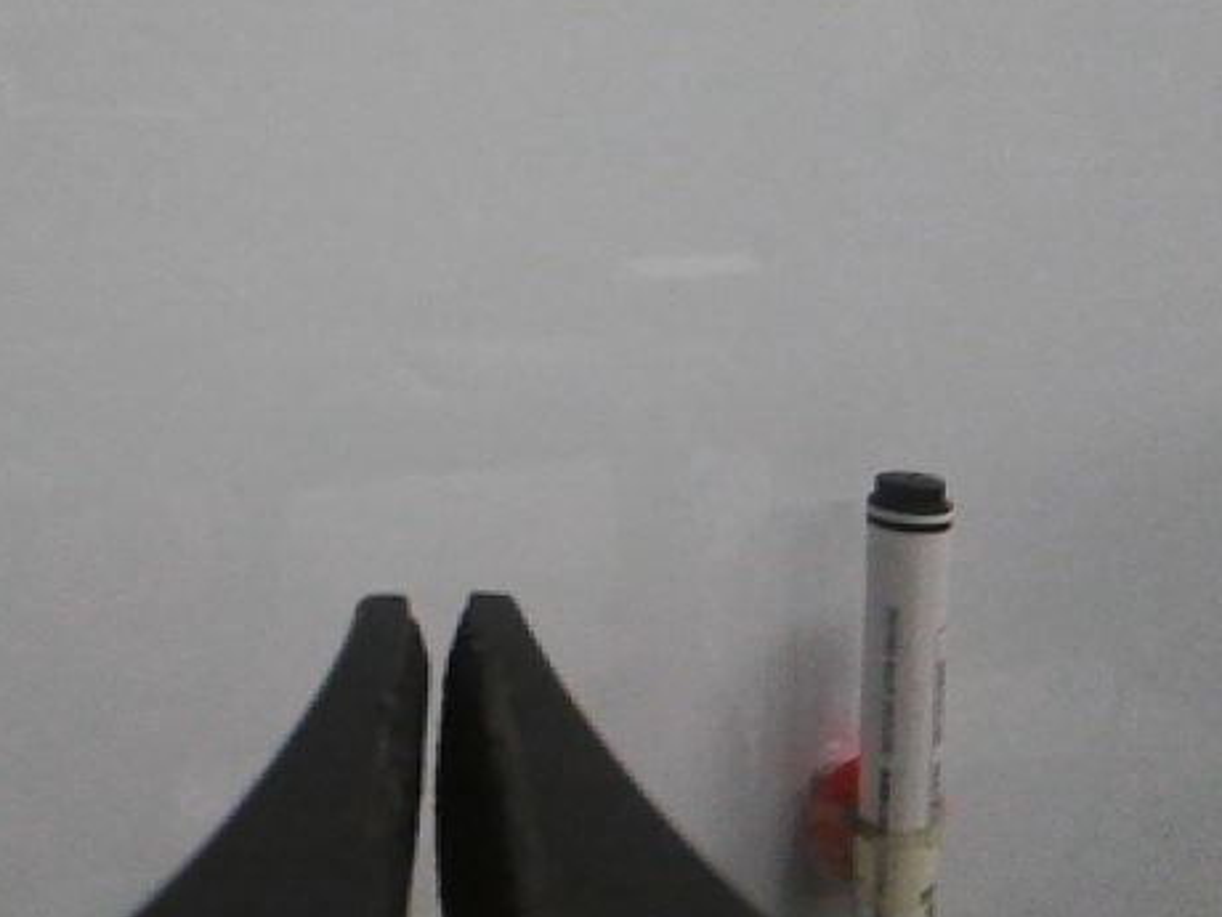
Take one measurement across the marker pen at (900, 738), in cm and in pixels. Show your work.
Actual size ≈ 1.5 cm
Opposite edges: (859, 737), (942, 740)
Size in pixels = √((942 - 859)² + (740 - 737)²) = 83 px
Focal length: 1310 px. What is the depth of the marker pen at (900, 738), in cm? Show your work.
Distance = focal length · actual size / size in pixels = 1310 · 1.5 / 83 = 23.7 cm
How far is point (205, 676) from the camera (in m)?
0.232
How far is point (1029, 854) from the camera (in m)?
0.277
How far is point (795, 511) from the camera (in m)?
0.251
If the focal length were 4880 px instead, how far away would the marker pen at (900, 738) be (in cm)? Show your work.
Distance = focal length · actual size / size in pixels = 4880 · 1.5 / 83 = 88.2 cm
